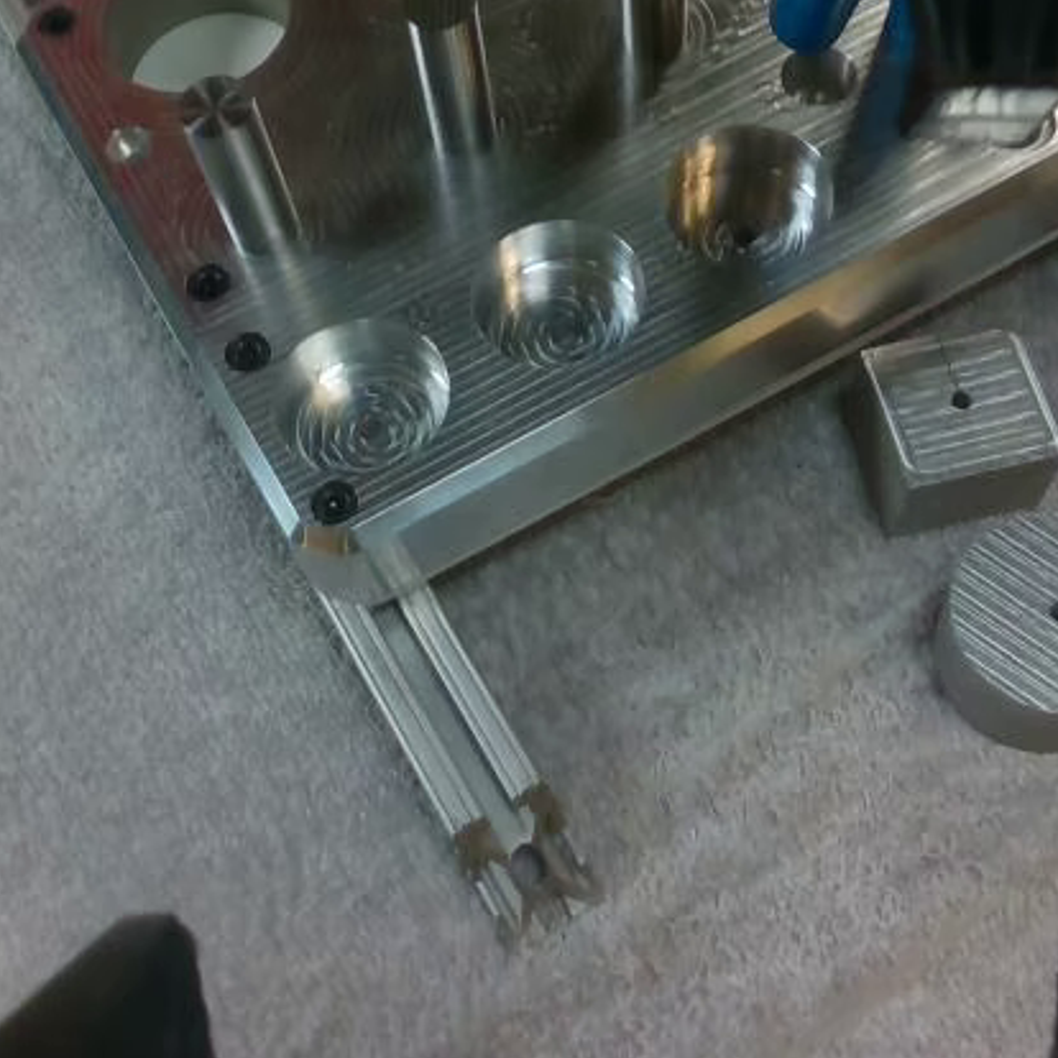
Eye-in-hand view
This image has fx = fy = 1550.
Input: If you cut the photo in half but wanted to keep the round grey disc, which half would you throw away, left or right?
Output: left
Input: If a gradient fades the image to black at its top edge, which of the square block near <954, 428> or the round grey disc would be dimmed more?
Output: the square block
